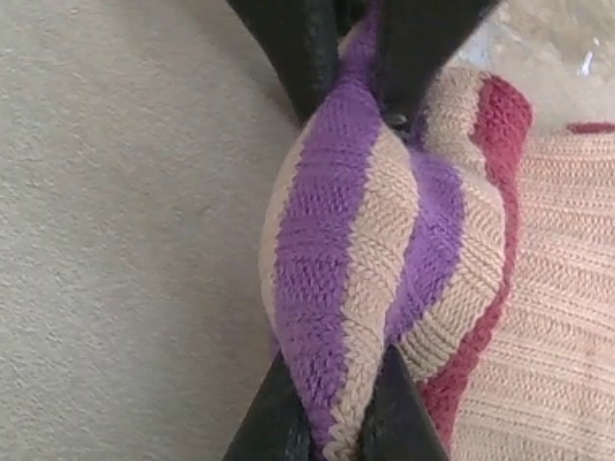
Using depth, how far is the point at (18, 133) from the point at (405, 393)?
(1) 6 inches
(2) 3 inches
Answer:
(2) 3 inches
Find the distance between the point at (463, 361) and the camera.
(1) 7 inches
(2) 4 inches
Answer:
(2) 4 inches
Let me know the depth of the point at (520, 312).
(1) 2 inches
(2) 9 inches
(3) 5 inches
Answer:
(3) 5 inches
